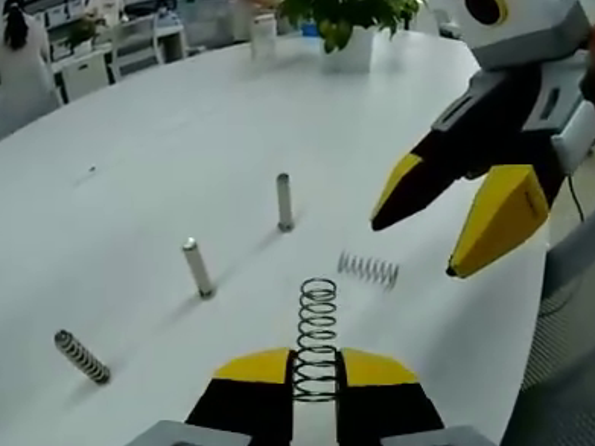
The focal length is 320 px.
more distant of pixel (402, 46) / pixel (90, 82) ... pixel (90, 82)
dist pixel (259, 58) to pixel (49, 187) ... 726 mm
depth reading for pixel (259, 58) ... 898 mm
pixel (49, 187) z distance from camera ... 407 mm
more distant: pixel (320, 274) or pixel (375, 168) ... pixel (375, 168)
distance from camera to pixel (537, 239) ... 280 mm
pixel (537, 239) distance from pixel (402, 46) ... 1176 mm
